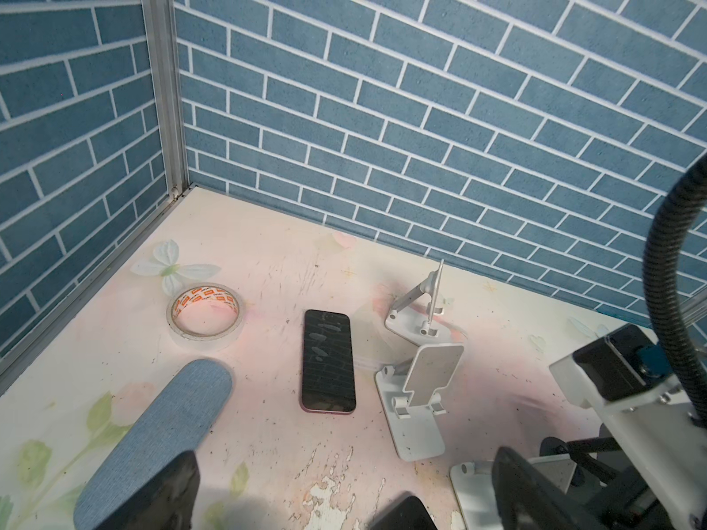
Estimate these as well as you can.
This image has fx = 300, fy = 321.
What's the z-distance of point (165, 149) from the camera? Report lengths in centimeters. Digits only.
57.5
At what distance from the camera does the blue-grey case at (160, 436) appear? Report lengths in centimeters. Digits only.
26.2
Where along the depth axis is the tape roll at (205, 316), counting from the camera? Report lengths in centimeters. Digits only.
40.3
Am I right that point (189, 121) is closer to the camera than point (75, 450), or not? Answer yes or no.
No.
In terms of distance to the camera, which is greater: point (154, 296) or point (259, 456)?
point (154, 296)
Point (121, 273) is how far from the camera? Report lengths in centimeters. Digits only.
41.1
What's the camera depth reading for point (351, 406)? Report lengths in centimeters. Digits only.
36.7
